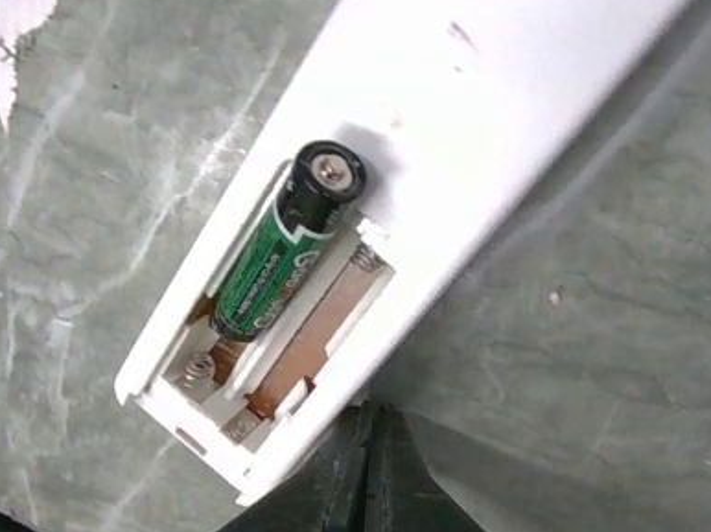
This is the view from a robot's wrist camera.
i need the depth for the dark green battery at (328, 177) 11.2cm
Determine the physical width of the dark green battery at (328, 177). 1.0cm
